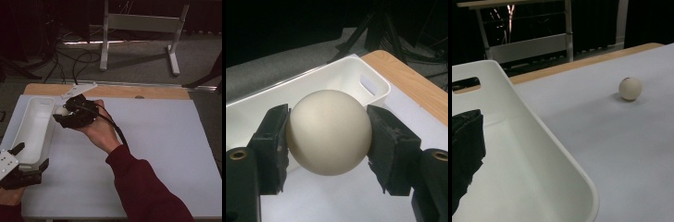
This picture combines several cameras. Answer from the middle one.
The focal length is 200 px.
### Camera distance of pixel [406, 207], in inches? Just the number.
11.6

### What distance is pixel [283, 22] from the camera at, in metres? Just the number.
1.144

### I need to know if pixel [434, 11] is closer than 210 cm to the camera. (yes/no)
Yes

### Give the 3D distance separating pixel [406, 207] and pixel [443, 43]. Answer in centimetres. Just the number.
140.8

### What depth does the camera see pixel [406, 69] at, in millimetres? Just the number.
517

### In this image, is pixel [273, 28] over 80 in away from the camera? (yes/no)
No

